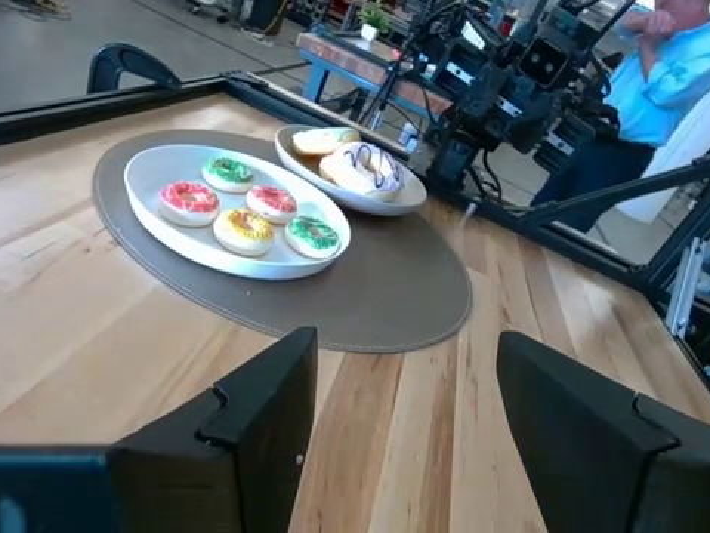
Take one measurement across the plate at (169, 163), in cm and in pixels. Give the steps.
Physical size: about 19.5 cm
Edges: (124, 176), (345, 250)
Size in the image = sqrt((345 - 124)^2 + (250 - 176)^2) = 233 px
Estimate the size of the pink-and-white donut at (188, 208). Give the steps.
Physical size: about 4.7 cm
Edges: (160, 203), (219, 203)
Size in the image = 219 - 160 = 59 px
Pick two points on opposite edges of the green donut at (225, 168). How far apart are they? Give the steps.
Physical size: about 4.4 cm
Edges: (210, 161), (250, 179)
Size in the image = sqrt((250 - 210)^2 + (179 - 161)^2) = 44 px
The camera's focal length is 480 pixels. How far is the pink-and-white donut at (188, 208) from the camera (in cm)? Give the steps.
Distance = focal length * physical size / size in the image = 480 * 4.7 / 59 = 38.2 cm
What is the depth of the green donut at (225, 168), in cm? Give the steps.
Distance = focal length * physical size / size in the image = 480 * 4.4 / 44 = 48.0 cm
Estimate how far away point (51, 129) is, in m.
0.441
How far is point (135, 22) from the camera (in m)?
4.014
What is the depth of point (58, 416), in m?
0.232
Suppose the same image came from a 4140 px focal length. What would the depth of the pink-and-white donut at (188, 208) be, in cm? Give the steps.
Distance = focal length * physical size / size in the image = 4140 * 4.7 / 59 = 329.8 cm
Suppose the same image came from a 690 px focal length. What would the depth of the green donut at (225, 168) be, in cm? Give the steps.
Distance = focal length * physical size / size in the image = 690 * 4.4 / 44 = 69.0 cm
